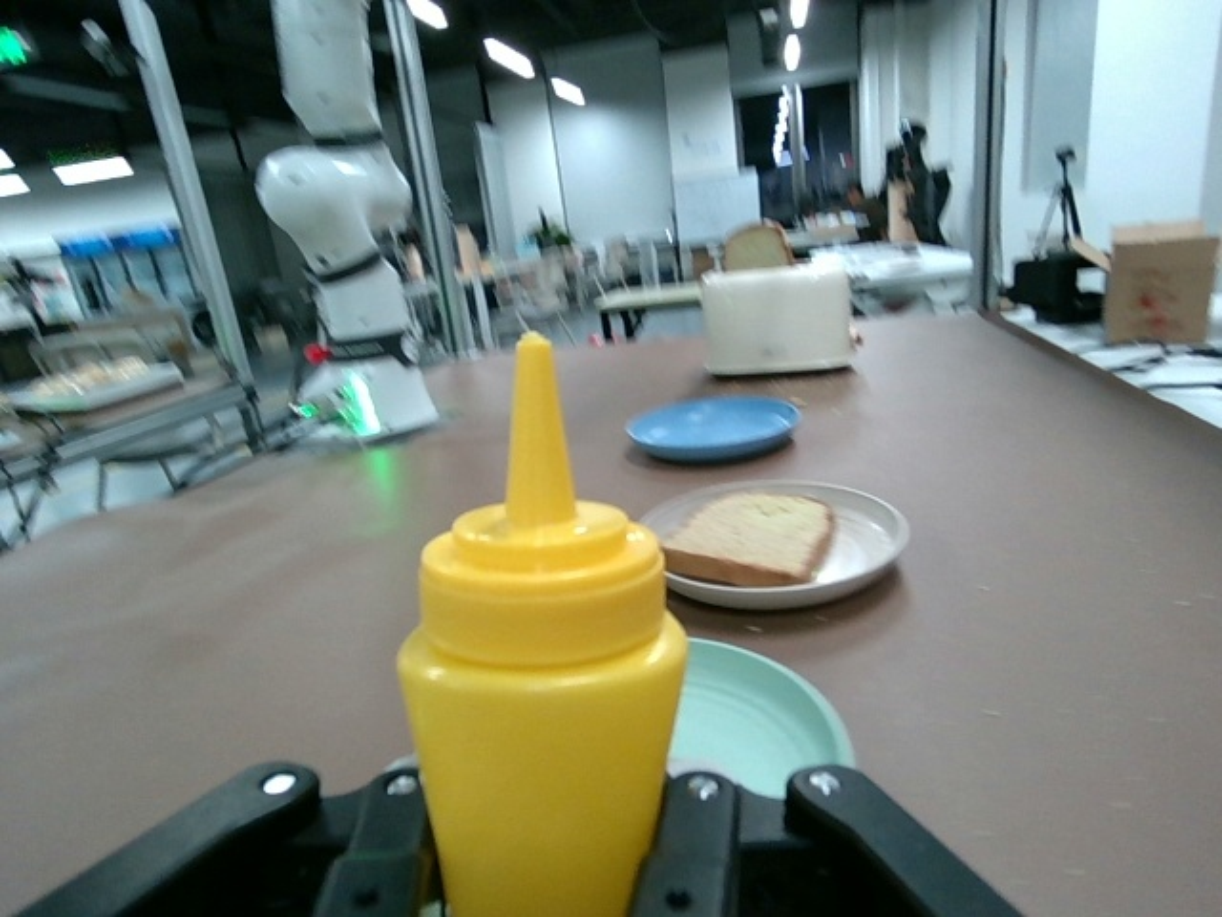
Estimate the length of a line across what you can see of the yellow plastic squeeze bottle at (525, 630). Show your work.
Actual span ~ 3.7 cm
Endpoints: (420, 611), (686, 661)
Apparent span = sqrt((686 - 420)**2 + (661 - 611)**2) = 271 px
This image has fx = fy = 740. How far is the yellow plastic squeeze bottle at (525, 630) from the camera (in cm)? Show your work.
Depth = focal length * actual span / apparent span = 740 * 3.7 / 271 = 10.1 cm
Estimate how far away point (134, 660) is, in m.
0.523
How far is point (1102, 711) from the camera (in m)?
0.359
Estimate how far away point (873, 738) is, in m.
0.360
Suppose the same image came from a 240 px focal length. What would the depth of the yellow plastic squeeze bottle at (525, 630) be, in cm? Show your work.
Depth = focal length * actual span / apparent span = 240 * 3.7 / 271 = 3.3 cm
